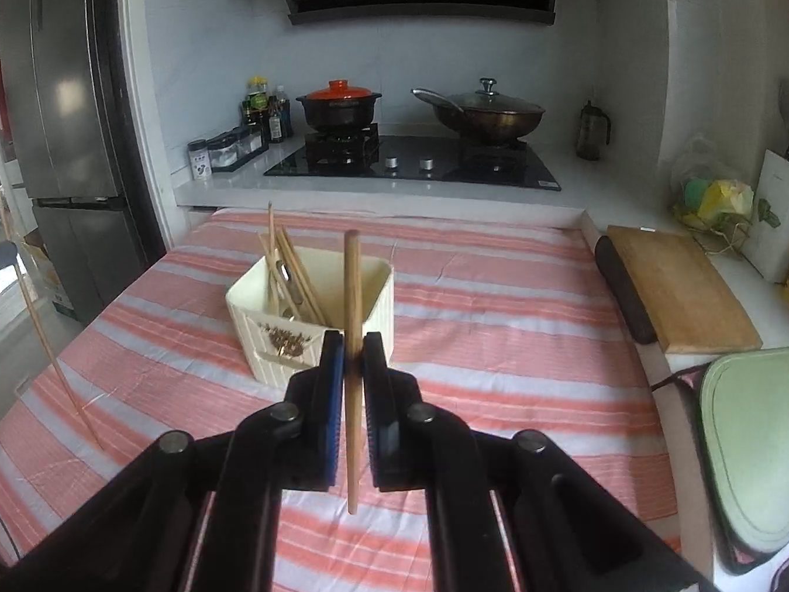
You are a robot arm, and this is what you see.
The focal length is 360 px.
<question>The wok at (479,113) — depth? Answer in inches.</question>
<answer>around 30.7 in</answer>
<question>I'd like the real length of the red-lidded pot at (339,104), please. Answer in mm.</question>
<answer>around 224 mm</answer>
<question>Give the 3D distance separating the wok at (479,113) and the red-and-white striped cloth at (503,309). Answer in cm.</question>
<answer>around 51.0 cm</answer>
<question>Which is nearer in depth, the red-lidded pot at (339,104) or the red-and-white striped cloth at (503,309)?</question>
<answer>the red-and-white striped cloth</answer>
